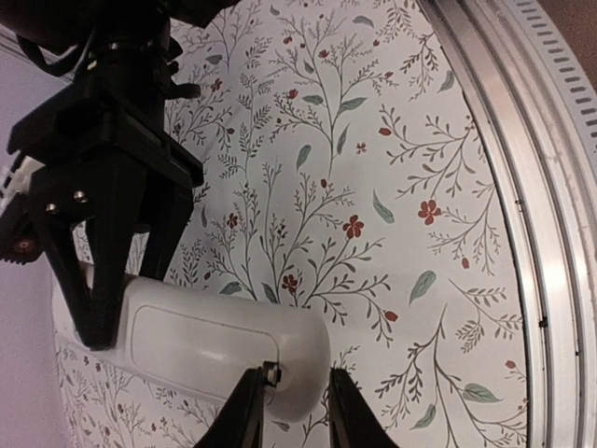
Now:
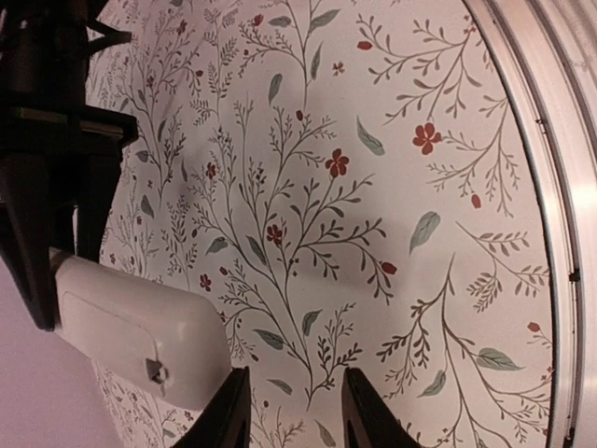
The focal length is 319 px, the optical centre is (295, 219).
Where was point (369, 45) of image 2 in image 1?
[389, 132]
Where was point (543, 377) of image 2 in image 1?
[519, 407]
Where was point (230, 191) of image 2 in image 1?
[250, 242]
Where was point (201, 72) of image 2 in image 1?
[233, 130]
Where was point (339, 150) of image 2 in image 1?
[355, 216]
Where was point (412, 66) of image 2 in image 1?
[422, 153]
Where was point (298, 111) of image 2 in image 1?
[323, 179]
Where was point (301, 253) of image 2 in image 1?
[313, 301]
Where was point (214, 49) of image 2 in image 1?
[247, 112]
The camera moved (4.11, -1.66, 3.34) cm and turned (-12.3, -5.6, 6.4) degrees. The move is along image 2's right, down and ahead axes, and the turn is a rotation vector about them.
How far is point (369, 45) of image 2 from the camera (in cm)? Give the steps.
In image 1: (389, 132)
Lens distortion: too large to triangulate
Estimated depth ≈ 19.5 cm
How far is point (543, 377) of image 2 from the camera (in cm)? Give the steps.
In image 1: (519, 407)
Lens distortion: too large to triangulate
Estimated depth ≈ 14.3 cm
